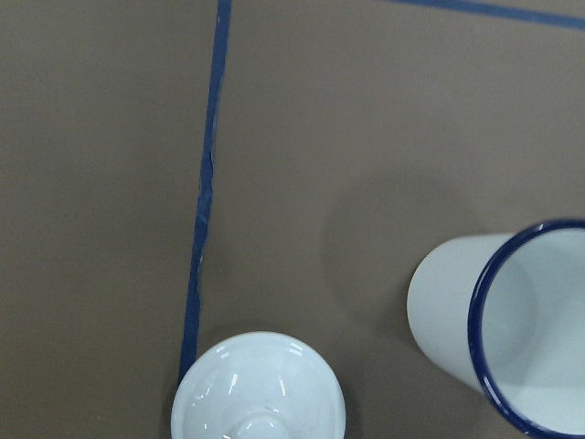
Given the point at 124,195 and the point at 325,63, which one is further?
the point at 325,63

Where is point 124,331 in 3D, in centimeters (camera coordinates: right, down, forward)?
(-10.8, 7.1, 27.3)

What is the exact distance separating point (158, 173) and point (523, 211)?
259 mm

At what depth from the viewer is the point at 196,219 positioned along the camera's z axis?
28.3 centimetres

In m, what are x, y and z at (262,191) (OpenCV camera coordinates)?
(-0.020, -0.020, 0.289)

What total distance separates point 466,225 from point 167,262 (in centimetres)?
20.9

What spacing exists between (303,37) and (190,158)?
0.12 meters

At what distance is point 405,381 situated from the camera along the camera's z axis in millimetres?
290

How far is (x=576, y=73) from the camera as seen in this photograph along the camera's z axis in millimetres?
320

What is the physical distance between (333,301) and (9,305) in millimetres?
208

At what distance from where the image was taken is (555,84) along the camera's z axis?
0.32 metres

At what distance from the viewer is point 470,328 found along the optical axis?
19.8cm

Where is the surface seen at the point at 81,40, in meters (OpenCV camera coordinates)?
(-0.141, -0.121, 0.284)

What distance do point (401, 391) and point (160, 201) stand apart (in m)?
0.21

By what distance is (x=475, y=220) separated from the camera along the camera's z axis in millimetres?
303

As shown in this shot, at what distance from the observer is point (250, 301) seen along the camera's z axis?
11.13 inches

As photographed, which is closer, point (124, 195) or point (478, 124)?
point (124, 195)

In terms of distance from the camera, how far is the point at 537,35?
1.046 feet

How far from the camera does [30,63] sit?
0.28 meters

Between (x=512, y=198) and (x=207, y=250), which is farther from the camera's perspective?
(x=512, y=198)

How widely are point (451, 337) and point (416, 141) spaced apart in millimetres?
144
